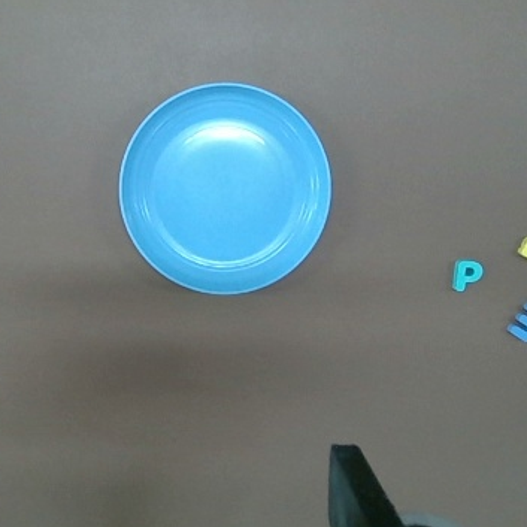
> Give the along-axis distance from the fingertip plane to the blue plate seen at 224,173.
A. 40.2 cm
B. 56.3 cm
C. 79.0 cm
A. 40.2 cm
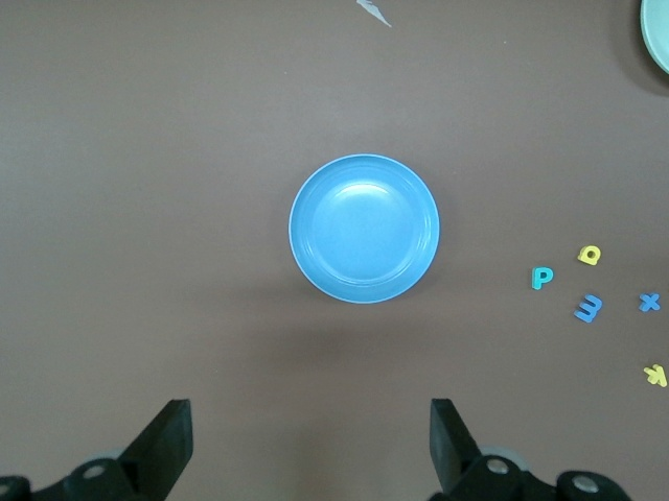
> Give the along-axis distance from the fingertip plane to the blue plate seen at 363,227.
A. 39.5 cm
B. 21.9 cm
A. 39.5 cm
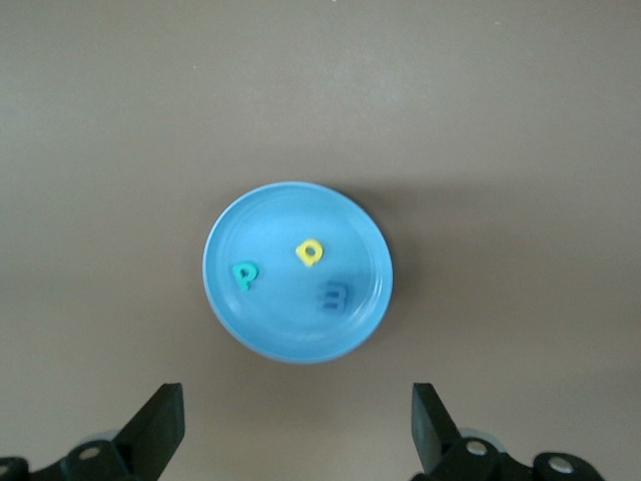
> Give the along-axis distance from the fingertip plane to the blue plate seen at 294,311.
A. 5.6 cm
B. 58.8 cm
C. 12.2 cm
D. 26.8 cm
D. 26.8 cm
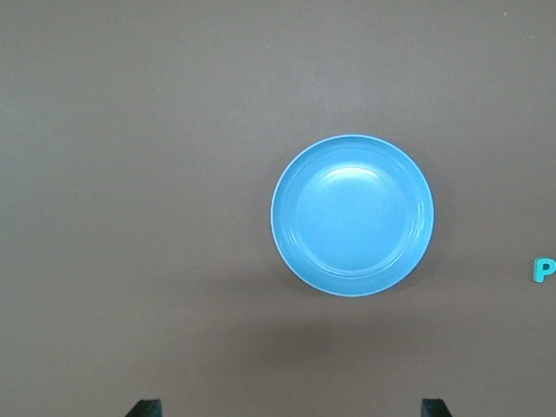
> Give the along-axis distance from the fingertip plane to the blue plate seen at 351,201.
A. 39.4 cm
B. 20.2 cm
A. 39.4 cm
